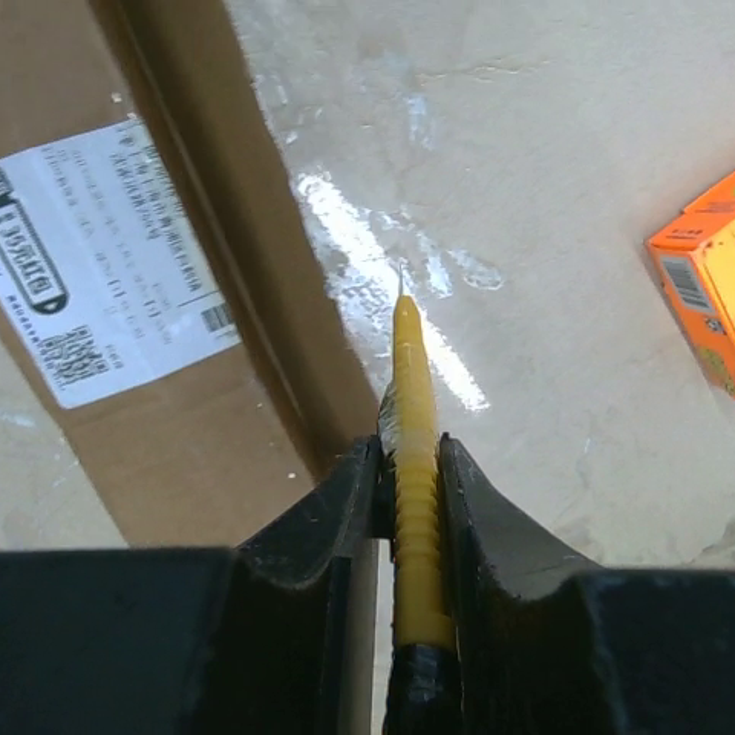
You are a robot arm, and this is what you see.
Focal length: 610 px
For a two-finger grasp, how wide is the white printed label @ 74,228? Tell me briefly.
The breadth of the white printed label @ 74,228 is about 6.3 centimeters.
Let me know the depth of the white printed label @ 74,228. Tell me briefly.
In camera coordinates, the white printed label @ 74,228 has a depth of 18.0 centimeters.
